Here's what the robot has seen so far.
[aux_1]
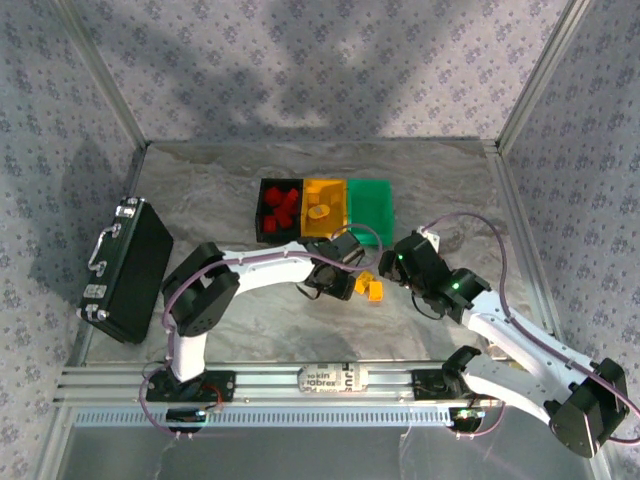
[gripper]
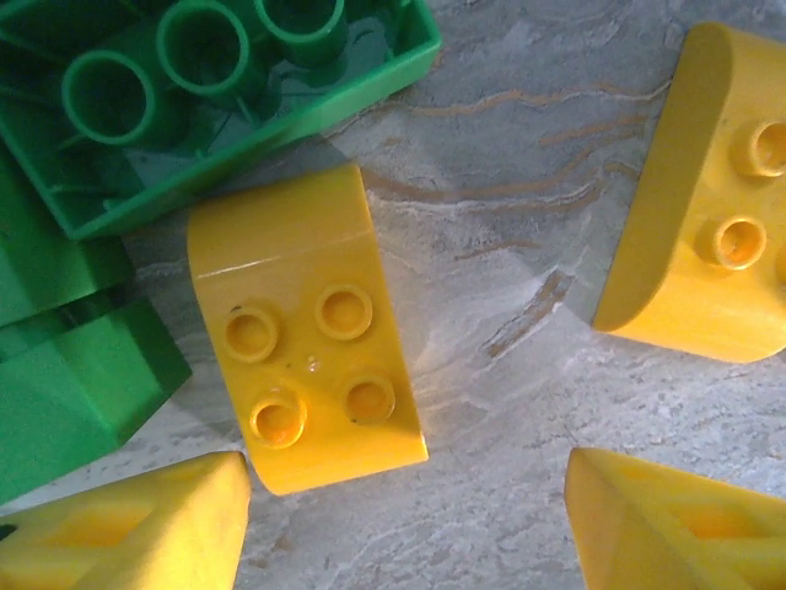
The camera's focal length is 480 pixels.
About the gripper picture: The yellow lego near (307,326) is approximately 31 millimetres in width.
